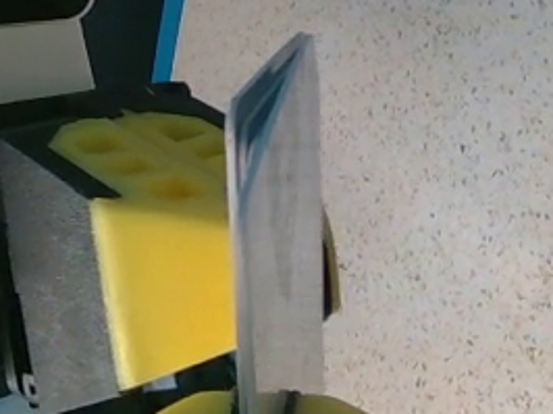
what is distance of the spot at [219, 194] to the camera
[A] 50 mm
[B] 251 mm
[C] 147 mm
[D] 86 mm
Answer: [C] 147 mm
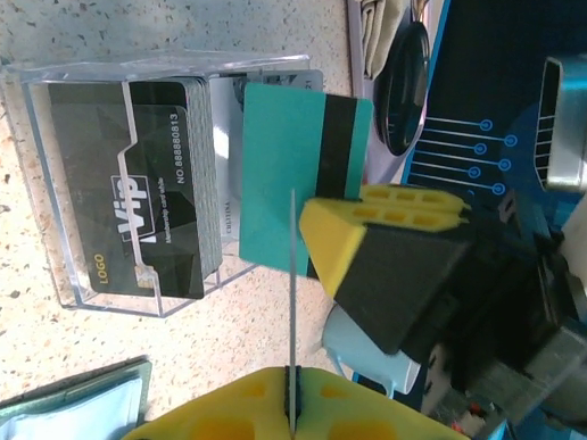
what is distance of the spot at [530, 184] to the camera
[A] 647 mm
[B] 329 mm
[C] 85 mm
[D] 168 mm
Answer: [A] 647 mm
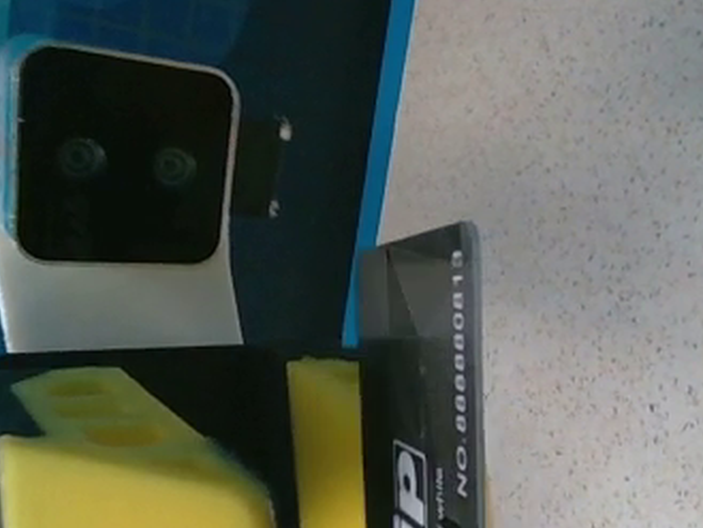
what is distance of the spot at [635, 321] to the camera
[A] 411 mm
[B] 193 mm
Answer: [A] 411 mm
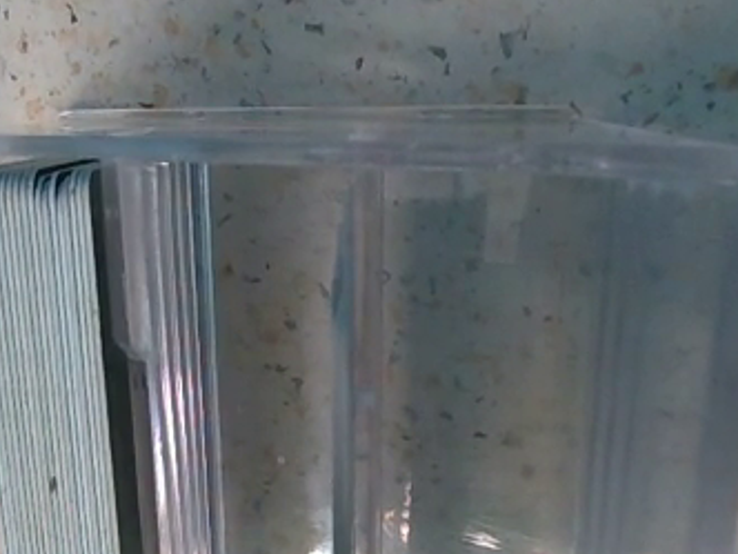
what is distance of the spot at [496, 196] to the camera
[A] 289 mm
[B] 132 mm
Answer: [B] 132 mm
